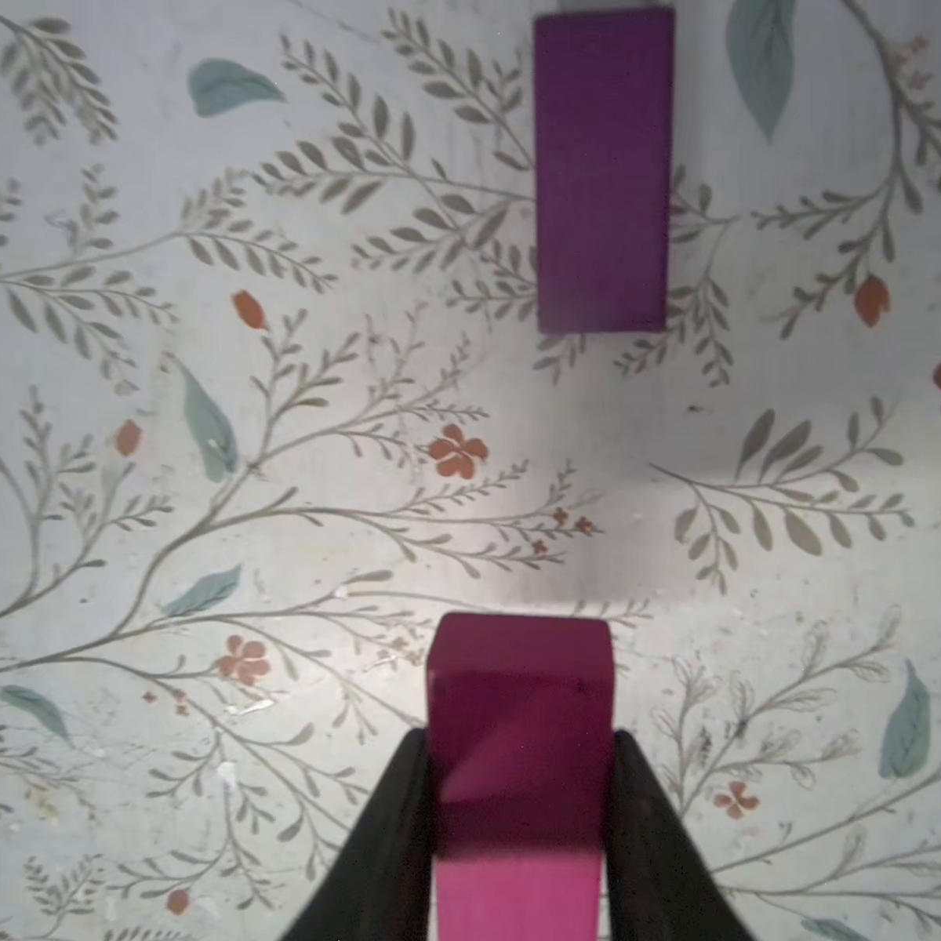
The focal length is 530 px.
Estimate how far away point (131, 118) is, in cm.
13.0
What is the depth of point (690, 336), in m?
0.131
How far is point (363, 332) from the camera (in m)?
0.137
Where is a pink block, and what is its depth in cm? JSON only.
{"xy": [519, 676], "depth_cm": 8.1}
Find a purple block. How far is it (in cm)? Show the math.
Pixel: (601, 170)
Endpoints: (535, 170), (671, 170)
Size in pixels = 671 - 535 = 136 px
Physical size ≈ 2.9 cm
Depth = focal length · physical size / size in pixels = 530 · 2.9 / 136 = 11.3 cm
